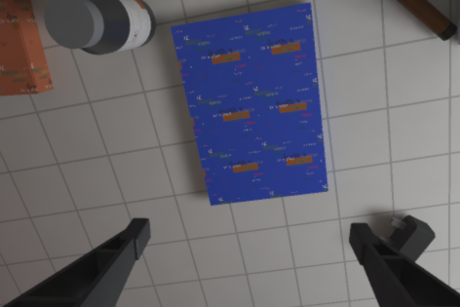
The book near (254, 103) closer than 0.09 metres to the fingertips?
No
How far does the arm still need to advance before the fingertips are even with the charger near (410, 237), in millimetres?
Around 164 millimetres
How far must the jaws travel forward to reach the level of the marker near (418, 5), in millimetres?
Around 164 millimetres
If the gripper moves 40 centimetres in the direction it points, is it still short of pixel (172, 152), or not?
No
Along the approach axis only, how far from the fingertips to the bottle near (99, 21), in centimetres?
Around 9.2 centimetres
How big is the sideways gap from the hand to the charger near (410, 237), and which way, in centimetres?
Right: 15.3 centimetres
